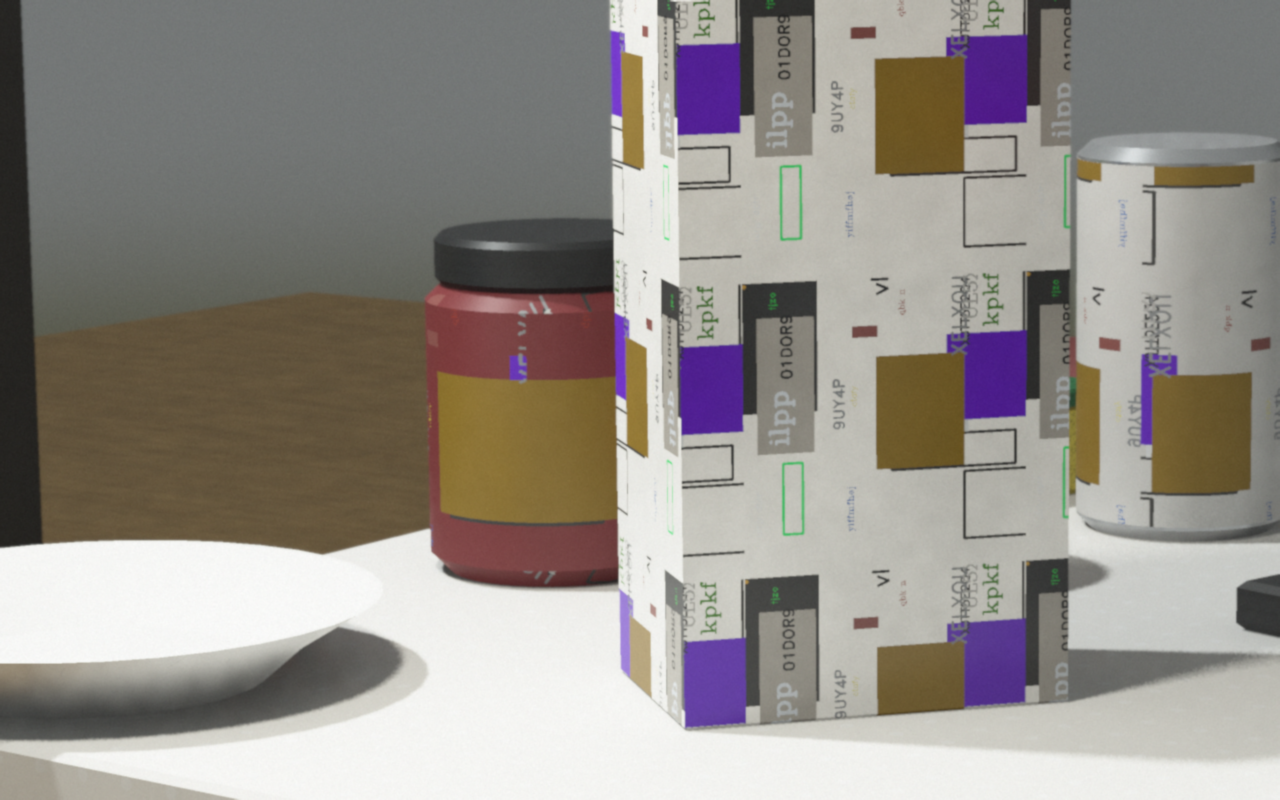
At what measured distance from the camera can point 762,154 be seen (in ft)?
2.984

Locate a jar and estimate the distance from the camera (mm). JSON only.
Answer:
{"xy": [524, 402], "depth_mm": 1087}

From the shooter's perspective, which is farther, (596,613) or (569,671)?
(596,613)

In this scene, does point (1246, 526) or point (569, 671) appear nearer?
point (569, 671)

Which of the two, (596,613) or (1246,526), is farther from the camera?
(1246,526)

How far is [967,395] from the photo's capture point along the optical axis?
36.69 inches

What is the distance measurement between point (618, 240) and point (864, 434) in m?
0.090

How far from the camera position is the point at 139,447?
18.184 feet

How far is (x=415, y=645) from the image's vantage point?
40.42 inches

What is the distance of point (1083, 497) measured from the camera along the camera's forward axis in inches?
46.21

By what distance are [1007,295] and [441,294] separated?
0.758 ft

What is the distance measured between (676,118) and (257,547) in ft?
0.726

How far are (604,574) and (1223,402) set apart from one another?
20.2 cm

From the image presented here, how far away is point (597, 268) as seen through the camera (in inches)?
42.75

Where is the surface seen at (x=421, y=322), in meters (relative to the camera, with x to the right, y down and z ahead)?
(-0.402, -0.143, 6.851)

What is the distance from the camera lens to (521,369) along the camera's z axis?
42.73 inches

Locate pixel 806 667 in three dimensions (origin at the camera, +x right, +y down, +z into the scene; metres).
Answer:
(0.042, 0.067, 0.932)

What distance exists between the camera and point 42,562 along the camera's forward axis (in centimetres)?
105.6
